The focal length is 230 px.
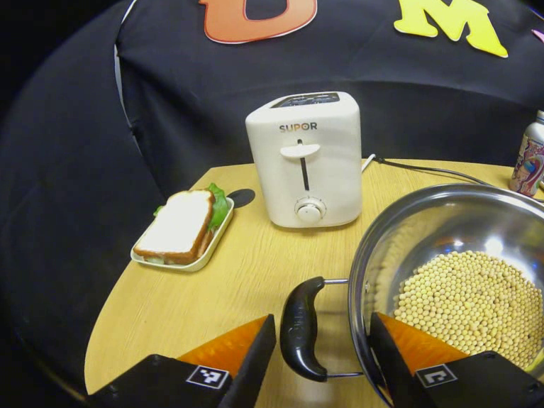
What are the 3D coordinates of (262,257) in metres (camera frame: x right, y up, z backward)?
(-0.012, -0.066, -0.243)

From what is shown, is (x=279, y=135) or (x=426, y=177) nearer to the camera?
(x=279, y=135)

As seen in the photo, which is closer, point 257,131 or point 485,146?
point 257,131

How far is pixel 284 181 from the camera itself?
0.225 m

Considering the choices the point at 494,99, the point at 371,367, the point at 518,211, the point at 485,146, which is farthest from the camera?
the point at 485,146

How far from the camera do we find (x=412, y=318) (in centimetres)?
13.2

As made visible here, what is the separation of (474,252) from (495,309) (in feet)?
0.257

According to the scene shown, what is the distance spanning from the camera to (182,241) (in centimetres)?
24.4

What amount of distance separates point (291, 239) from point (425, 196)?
0.155 m

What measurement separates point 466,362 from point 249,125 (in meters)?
0.249

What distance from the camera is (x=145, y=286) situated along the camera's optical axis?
23.9cm

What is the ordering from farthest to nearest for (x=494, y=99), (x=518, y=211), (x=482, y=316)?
(x=494, y=99) → (x=518, y=211) → (x=482, y=316)

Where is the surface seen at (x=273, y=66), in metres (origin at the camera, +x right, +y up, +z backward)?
(-0.020, 0.346, -0.420)

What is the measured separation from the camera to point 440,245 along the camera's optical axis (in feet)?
0.569

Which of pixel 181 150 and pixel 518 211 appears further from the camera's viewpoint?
pixel 181 150

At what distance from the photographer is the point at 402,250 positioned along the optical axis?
16.8 centimetres

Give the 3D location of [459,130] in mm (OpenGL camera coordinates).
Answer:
(440, 226, -392)

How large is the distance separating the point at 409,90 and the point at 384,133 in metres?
0.138

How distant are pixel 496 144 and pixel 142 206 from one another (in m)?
0.992

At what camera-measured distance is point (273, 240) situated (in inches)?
10.37

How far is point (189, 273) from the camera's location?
244mm

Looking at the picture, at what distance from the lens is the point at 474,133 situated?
378mm

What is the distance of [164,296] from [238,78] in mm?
490
